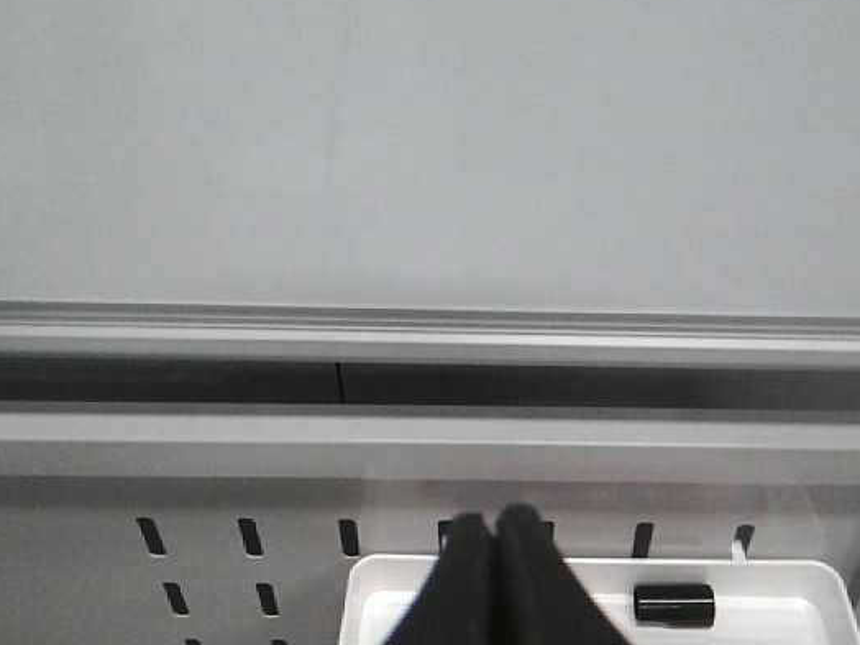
> Before I do anything, I need to know how wide the black cap at (662,603) is. Roughly is fine.
16 mm
> Give me the longest visible dimension of the black cap at (662,603). Roughly is fine.
32 mm
